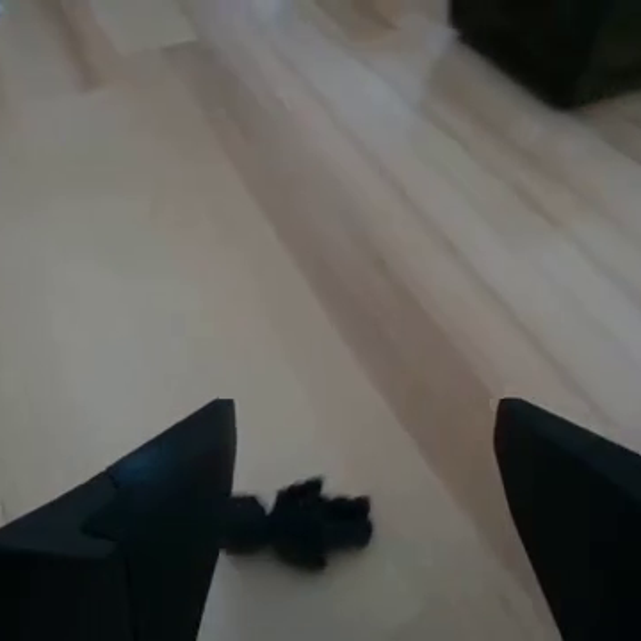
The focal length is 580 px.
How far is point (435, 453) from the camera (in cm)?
14.6
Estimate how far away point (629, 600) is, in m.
0.068
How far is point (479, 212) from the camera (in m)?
0.205
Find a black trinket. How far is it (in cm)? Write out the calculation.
Location: (305, 522)
Endpoints: (297, 483), (297, 567)
Size in pixels = 567 - 483 = 84 px
Real size: about 1.9 cm
Depth = focal length * real size / size in pixels = 580 * 1.9 / 84 = 13.1 cm
